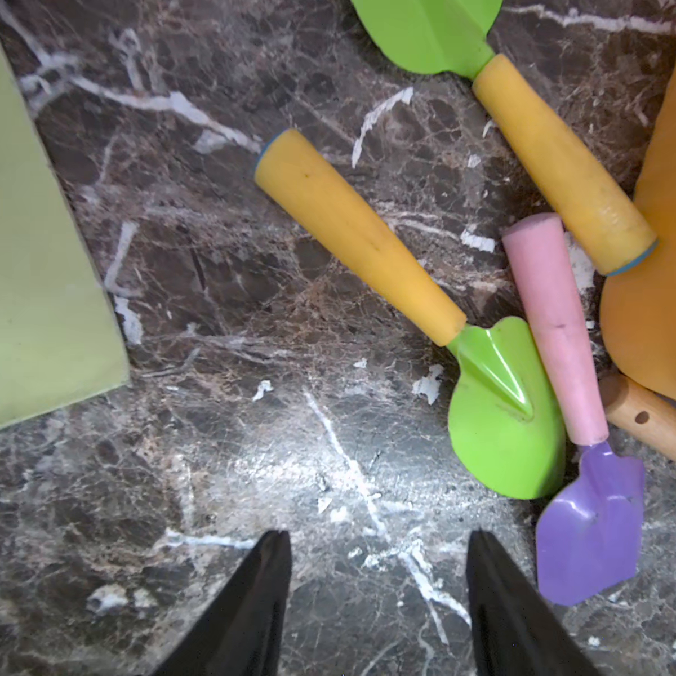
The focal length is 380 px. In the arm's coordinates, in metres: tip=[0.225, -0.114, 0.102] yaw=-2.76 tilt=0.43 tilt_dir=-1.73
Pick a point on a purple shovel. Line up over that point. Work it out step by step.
Purple shovel: at (591, 522)
Going straight down, the gripper lands at: (335, 429)
Error right in the picture ≈ 0.122 m
Error up in the picture ≈ -0.045 m
Picture right, in the arm's axes = (cos(yaw), sin(yaw)) = (cos(-2.76), sin(-2.76)) = (-0.928, -0.372)
Picture up, in the arm's axes = (-sin(yaw), cos(yaw)) = (0.372, -0.928)
Move = error right · picture right + error up · picture up = 0.122 · (-0.928, -0.372) + (-0.045) · (0.372, -0.928) = (-0.130, -0.004) m
Target = tip + move = (0.225, -0.114) + (-0.130, -0.004) = (0.095, -0.118) m
Distance to move = √((-0.130)² + (-0.004)²) = 0.130 m
Lined up already (within 0.02 m)? 0.130 ≥ 0.02, so no
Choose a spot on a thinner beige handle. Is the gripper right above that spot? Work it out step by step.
Thinner beige handle: at (636, 409)
Going straight down, the gripper lands at: (335, 429)
Error right in the picture ≈ 0.148 m
Error up in the picture ≈ 0.005 m
Picture right, in the arm's axes = (cos(yaw), sin(yaw)) = (cos(-2.76), sin(-2.76)) = (-0.928, -0.372)
Picture up, in the arm's axes = (-sin(yaw), cos(yaw)) = (0.372, -0.928)
Move = error right · picture right + error up · picture up = 0.148 · (-0.928, -0.372) + 0.005 · (0.372, -0.928) = (-0.135, -0.060) m
Target = tip + move = (0.225, -0.114) + (-0.135, -0.060) = (0.090, -0.174) m
Distance to move = √((-0.135)² + (-0.060)²) = 0.148 m
Lined up (within 0.02 m)? 0.148 ≥ 0.02, so no
